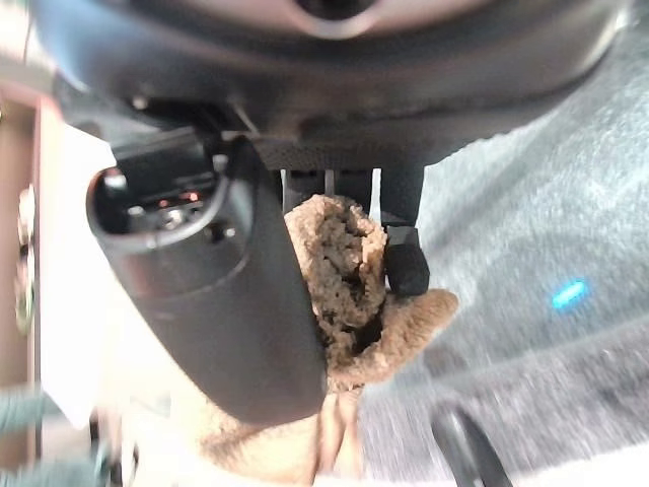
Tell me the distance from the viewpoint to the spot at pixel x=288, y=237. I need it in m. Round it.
0.06
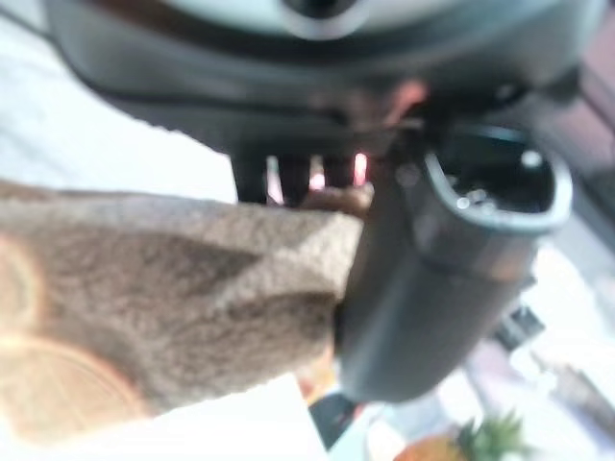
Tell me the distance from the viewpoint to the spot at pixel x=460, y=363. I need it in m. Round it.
0.07
